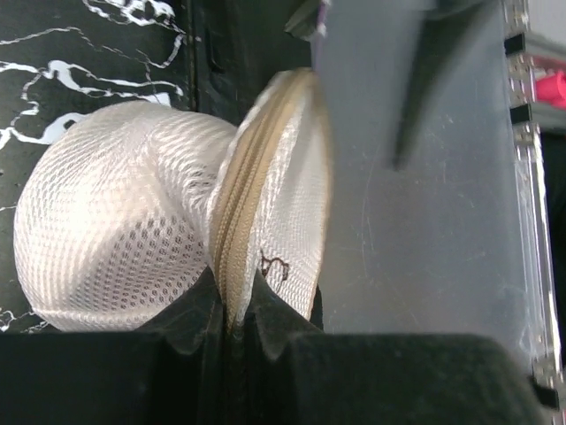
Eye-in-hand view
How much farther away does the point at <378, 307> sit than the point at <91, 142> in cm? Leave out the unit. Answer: 27.0
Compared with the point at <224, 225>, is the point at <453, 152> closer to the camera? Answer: No.
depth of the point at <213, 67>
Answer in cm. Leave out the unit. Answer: 34.1
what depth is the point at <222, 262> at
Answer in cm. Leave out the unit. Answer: 9.7
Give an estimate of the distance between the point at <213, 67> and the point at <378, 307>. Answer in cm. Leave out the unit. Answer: 30.3
